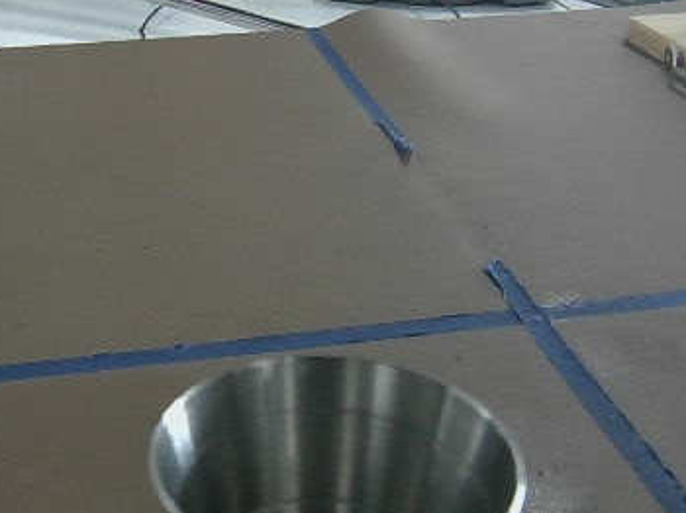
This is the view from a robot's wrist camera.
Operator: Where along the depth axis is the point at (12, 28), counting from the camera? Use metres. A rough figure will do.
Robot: 1.04 m
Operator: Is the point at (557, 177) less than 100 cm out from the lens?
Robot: yes
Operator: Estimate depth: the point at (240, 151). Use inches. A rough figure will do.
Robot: 19 in
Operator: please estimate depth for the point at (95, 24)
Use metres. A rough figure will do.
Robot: 1.06 m
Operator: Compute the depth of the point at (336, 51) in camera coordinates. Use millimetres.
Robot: 647 mm
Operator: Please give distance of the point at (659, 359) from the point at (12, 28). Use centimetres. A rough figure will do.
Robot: 92 cm
